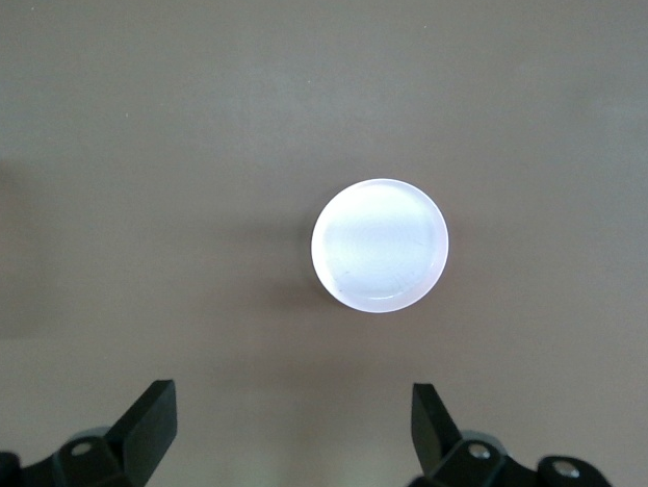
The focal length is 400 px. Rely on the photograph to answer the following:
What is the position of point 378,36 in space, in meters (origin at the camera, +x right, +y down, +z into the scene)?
(0.068, -0.260, 0.507)

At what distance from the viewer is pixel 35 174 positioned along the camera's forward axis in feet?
1.764

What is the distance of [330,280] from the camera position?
561mm

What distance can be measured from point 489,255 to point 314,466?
1.391 ft

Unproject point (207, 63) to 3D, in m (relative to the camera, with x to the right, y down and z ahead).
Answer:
(-0.148, -0.229, 0.512)

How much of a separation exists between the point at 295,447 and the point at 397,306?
11.11 inches

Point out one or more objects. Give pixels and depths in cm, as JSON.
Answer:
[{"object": "white plate", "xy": [381, 246], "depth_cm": 55.7}]

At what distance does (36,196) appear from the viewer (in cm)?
54.4

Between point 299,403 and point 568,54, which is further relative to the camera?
point 299,403

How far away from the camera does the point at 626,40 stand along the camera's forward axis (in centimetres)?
50.9

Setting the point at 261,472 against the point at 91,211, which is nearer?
the point at 91,211

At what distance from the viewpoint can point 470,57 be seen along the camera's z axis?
1.680 feet

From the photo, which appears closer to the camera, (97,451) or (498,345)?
(97,451)

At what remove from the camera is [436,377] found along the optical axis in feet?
1.976

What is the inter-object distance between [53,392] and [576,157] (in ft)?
2.717

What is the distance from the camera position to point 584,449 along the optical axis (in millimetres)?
628

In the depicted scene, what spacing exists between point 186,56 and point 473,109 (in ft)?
1.233

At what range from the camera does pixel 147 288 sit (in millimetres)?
571
